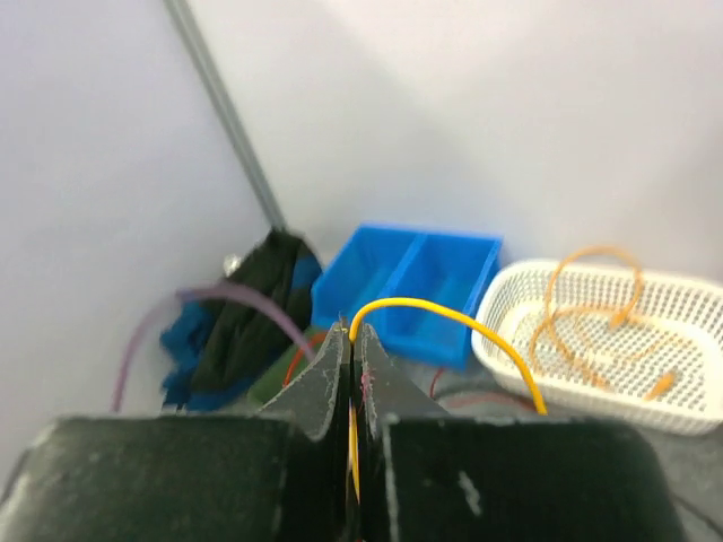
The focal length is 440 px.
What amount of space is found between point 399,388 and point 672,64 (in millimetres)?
614

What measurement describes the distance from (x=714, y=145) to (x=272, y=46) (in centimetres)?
66.9

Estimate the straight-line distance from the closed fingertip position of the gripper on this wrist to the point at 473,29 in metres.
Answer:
0.580

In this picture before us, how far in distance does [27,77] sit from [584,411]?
93.3cm

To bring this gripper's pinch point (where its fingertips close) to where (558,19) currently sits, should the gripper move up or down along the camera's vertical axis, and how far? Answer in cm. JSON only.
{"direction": "up", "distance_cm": 33.0}

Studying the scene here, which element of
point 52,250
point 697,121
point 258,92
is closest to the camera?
point 697,121

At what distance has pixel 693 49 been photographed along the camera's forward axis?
1.619 feet

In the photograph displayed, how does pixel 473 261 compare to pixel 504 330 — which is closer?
pixel 504 330

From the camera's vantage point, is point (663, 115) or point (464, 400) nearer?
point (663, 115)

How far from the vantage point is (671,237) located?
645 mm

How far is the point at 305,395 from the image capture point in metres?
0.086

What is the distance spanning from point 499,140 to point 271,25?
42.2 cm

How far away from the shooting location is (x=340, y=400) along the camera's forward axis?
0.284 feet

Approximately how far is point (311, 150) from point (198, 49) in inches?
10.82

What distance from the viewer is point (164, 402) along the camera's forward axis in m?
0.799

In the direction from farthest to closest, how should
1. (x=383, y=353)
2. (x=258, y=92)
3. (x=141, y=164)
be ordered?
(x=258, y=92)
(x=141, y=164)
(x=383, y=353)

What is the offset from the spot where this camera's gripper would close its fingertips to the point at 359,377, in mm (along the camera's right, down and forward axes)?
(2, 3, -50)

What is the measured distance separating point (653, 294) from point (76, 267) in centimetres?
92.5

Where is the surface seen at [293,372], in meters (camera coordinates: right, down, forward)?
(-0.123, 0.185, 0.818)

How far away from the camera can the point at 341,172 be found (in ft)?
2.879

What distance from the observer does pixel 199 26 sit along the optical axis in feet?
2.629

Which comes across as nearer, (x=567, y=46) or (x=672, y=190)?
(x=567, y=46)

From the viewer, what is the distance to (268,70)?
79.5 cm

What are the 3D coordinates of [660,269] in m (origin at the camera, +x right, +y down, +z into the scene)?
(0.473, -0.005, 0.687)

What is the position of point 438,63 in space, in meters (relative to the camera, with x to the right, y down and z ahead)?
(0.116, -0.304, 0.641)

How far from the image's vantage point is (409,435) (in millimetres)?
34

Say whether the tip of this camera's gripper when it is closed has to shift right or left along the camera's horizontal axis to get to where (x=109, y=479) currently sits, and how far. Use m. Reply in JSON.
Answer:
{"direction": "left", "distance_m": 0.016}
